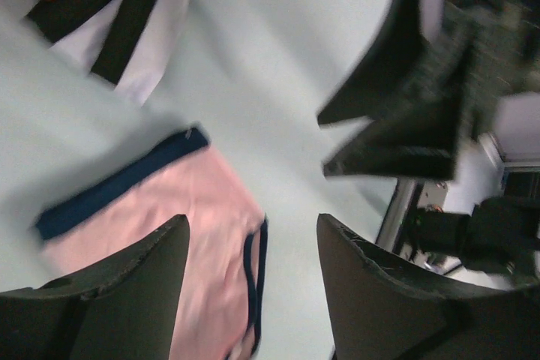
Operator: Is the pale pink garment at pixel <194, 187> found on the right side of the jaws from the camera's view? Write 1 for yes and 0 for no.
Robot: 0
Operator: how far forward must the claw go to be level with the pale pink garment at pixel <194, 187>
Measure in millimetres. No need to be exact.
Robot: 92 mm
